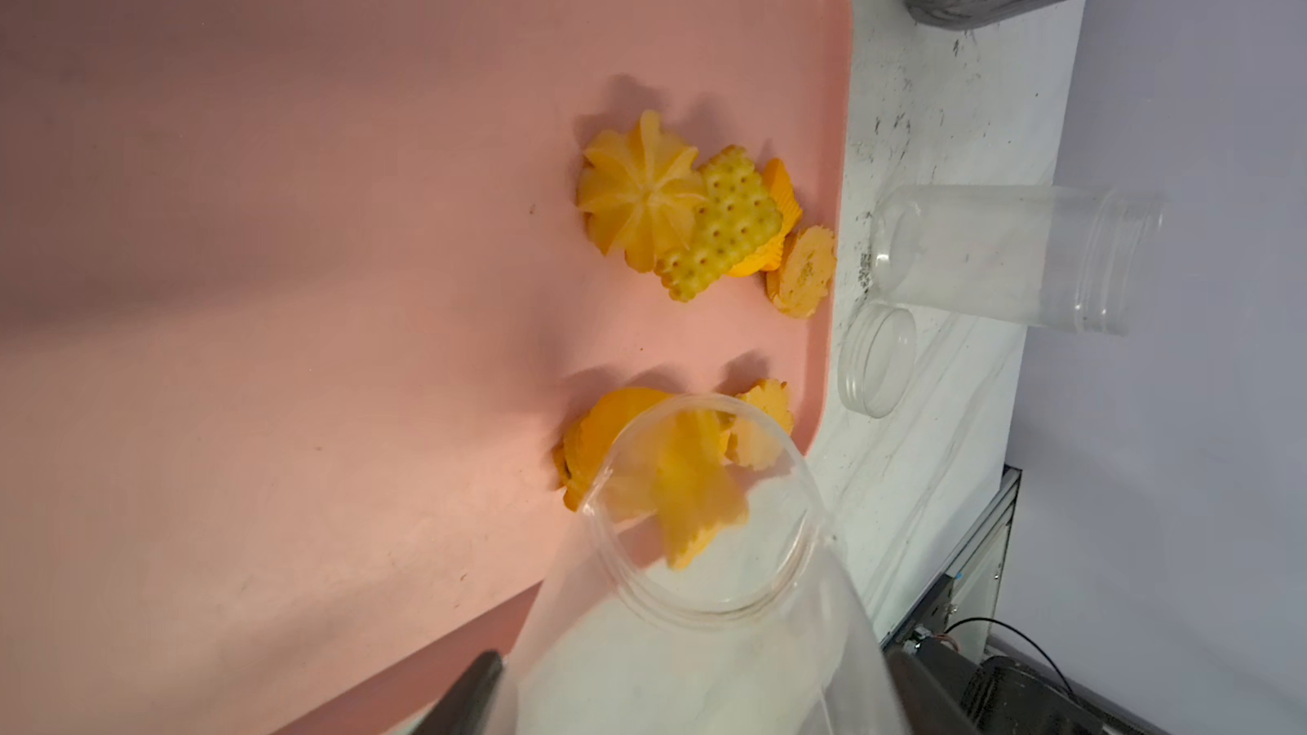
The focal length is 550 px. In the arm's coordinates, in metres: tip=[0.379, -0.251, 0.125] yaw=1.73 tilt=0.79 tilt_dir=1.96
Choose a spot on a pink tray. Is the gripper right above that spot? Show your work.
Pink tray: at (284, 315)
Spot straight below the gripper: (455, 473)
Gap right in the picture: about -0.033 m
Gap up in the picture: about 0.051 m
Picture right, in the arm's axes = (cos(yaw), sin(yaw)) = (cos(1.73), sin(1.73)) = (-0.159, 0.987)
Picture up, in the arm's axes = (-sin(yaw), cos(yaw)) = (-0.987, -0.159)
Move = gap right * picture right + gap up * picture up = -0.033 * (-0.159, 0.987) + 0.051 * (-0.987, -0.159) = (-0.045, -0.041) m
Goal = tip + move = (0.379, -0.251) + (-0.045, -0.041) = (0.334, -0.292) m
Length of the move = sqrt((-0.045)^2 + (-0.041)^2) = 0.061 m
Lined up (within 0.02 m)? 0.061 >= 0.02, so no
